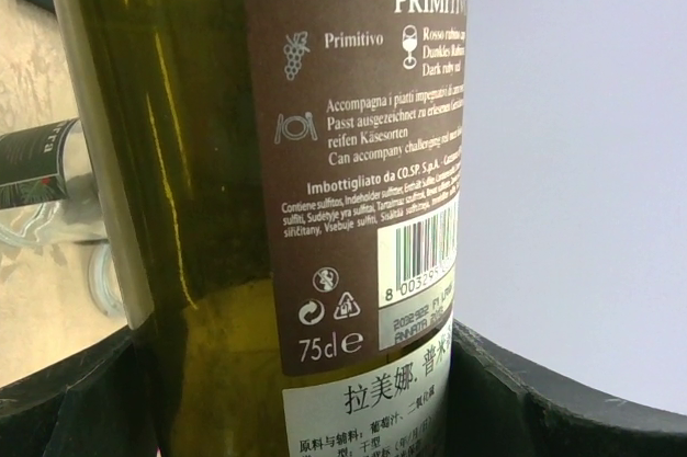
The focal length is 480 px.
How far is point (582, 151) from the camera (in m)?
0.589
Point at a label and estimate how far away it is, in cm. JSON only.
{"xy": [22, 176], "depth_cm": 32.9}
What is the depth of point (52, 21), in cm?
46.0
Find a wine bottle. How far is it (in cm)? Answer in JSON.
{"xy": [270, 98], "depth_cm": 6.7}
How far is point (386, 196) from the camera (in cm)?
7.5
